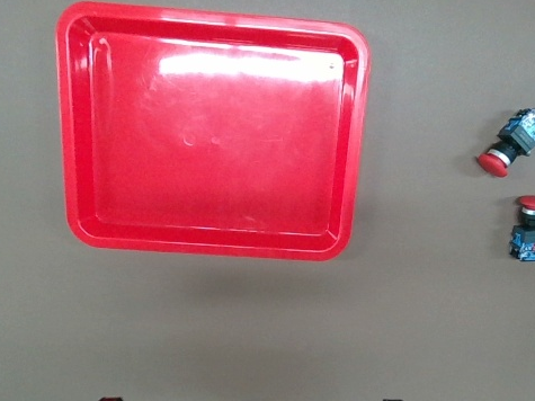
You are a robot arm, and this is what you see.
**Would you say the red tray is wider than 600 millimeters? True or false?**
False

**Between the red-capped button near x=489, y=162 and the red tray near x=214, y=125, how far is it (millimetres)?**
323 millimeters

